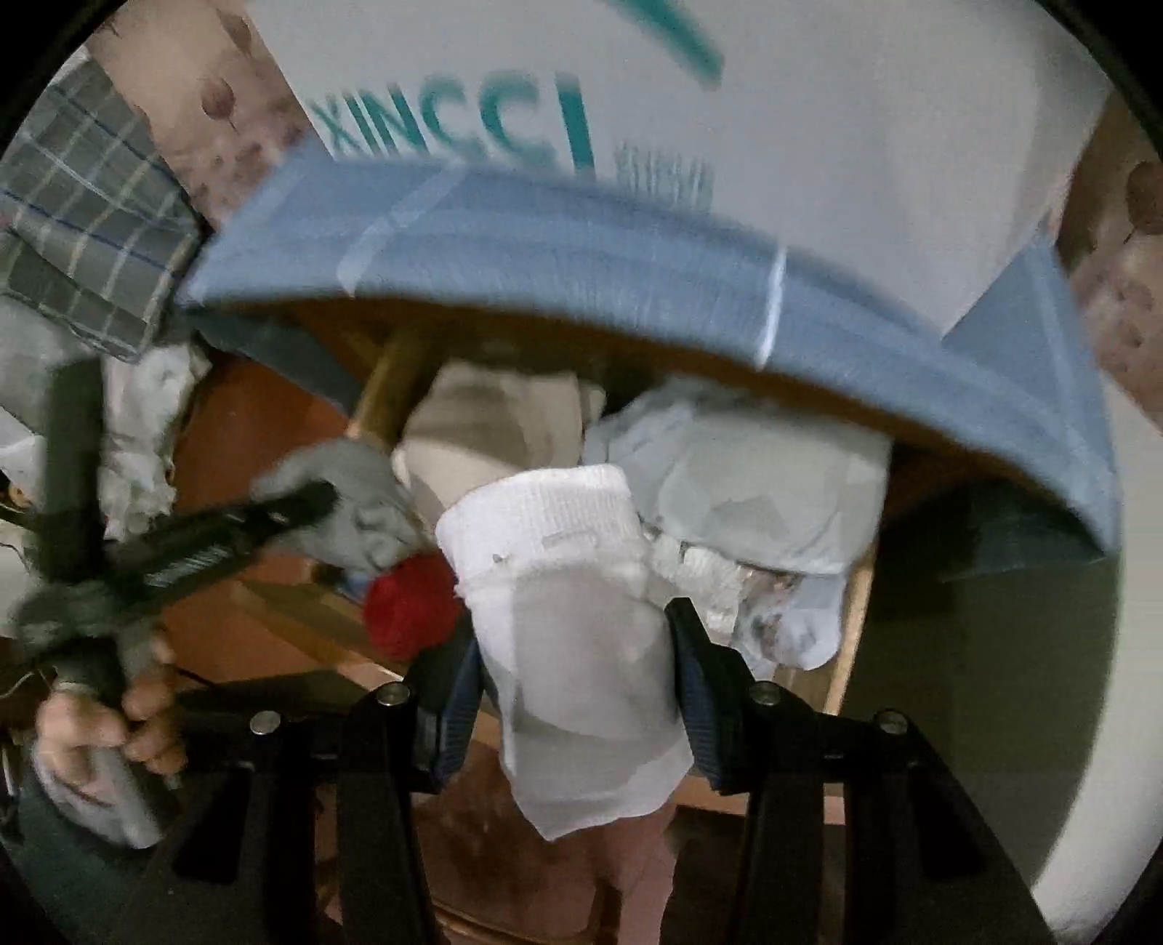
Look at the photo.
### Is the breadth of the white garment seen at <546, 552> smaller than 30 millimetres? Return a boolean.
false

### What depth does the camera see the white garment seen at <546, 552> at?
110 millimetres

